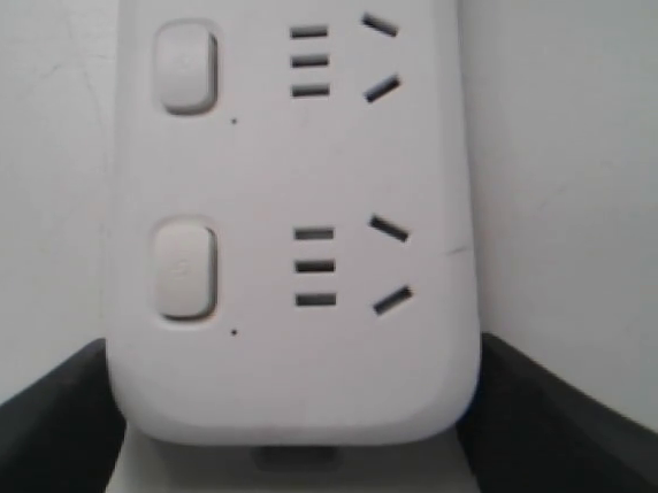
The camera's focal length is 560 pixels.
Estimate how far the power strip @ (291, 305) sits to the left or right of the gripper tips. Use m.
Left by 0.001 m
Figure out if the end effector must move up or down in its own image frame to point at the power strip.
Up
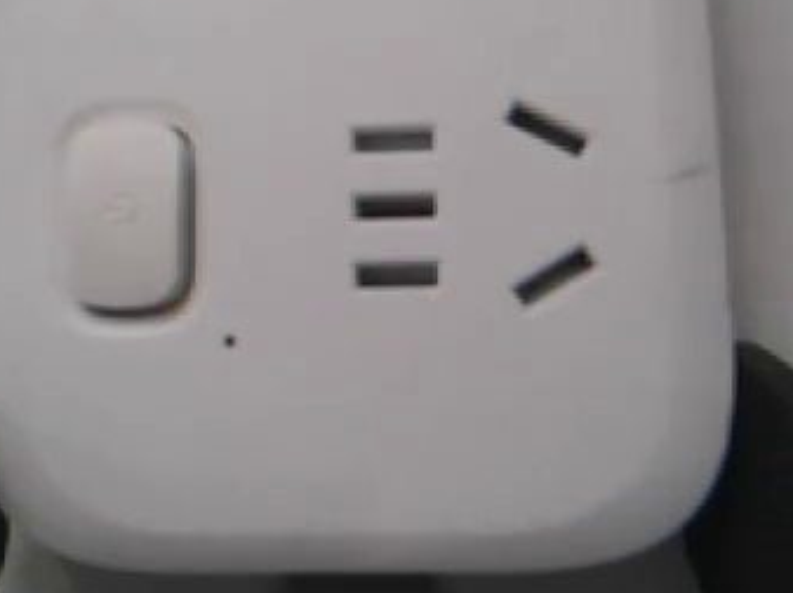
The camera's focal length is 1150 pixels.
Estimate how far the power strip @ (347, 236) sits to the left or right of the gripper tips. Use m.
Left by 0.001 m
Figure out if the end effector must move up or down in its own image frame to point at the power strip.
Up
